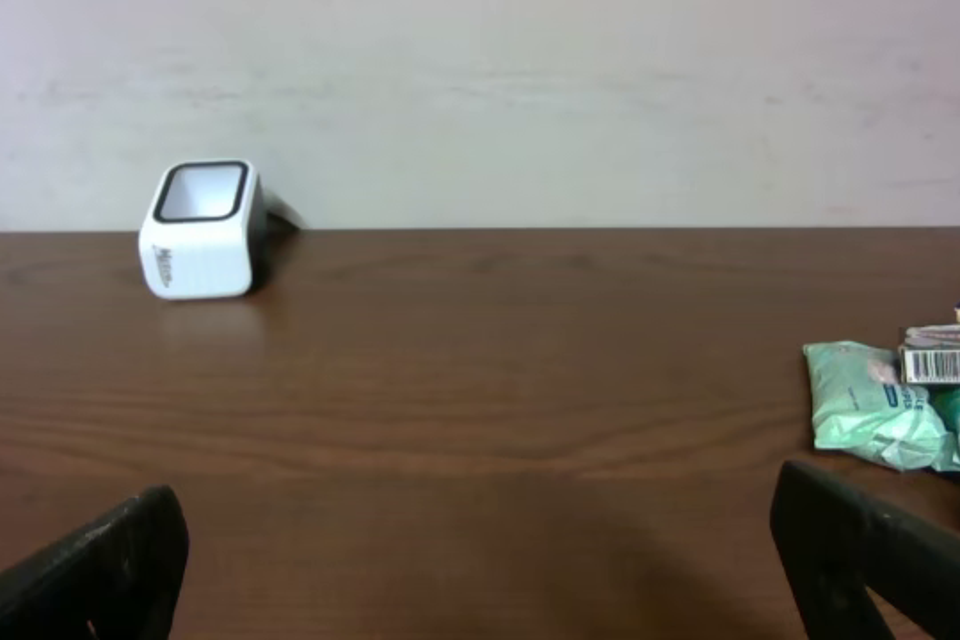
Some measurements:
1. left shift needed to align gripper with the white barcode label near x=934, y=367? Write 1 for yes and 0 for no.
0
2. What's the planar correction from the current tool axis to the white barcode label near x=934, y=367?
11 in to the right; 4 in down
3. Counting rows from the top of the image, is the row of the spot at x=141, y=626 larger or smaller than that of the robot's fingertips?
Larger
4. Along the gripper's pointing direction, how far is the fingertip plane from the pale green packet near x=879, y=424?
8 in
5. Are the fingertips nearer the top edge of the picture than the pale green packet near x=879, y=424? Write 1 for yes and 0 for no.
0
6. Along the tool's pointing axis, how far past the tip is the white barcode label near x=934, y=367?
9 in
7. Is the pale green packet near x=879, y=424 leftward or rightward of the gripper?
Right
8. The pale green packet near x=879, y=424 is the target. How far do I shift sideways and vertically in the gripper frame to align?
9 in to the right; 4 in down
